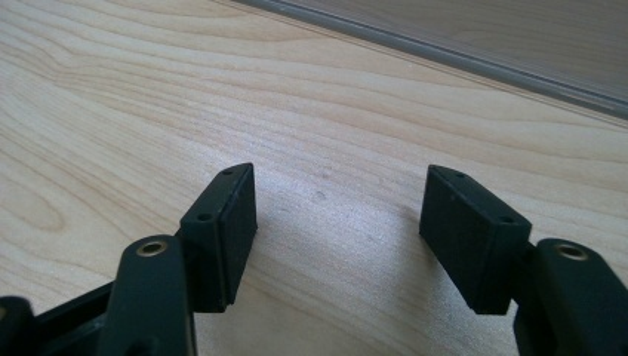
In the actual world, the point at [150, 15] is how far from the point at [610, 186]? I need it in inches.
I'd say 8.6 inches.

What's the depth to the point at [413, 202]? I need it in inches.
About 4.6 inches from the camera.

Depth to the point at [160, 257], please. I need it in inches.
2.4 inches, roughly.

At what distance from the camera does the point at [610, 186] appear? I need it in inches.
I'd estimate 4.7 inches.

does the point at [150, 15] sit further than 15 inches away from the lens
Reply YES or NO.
NO.

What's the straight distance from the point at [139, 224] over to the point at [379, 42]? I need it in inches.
Just about 5.1 inches.

